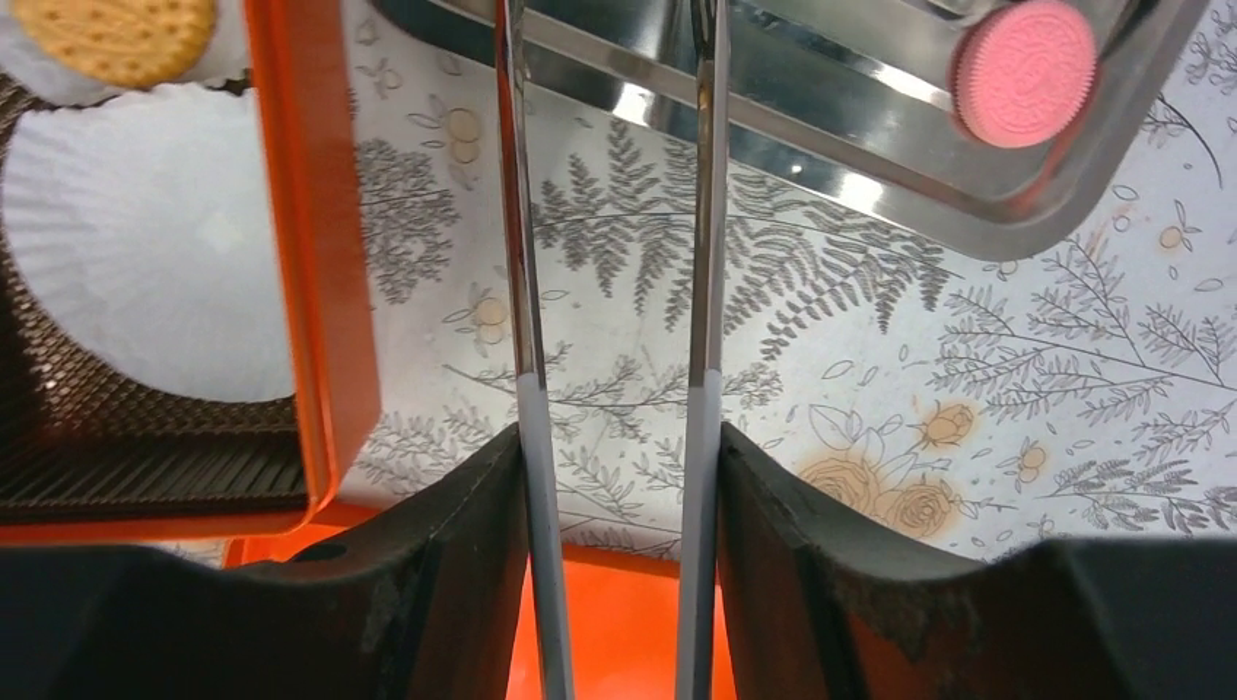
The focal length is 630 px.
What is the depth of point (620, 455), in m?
0.24
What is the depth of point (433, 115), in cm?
19.4
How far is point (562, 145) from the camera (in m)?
0.20
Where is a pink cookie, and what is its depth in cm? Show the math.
Pixel: (1024, 76)
Opposite edges: (957, 74), (1093, 74)
Size in the image = 1093 − 957 = 136 px
Actual size ≈ 4.6 cm
Depth = focal length × actual size ÷ size in the image = 630 × 4.6 ÷ 136 = 21.3 cm
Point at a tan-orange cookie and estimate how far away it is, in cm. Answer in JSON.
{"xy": [130, 43], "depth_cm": 16.5}
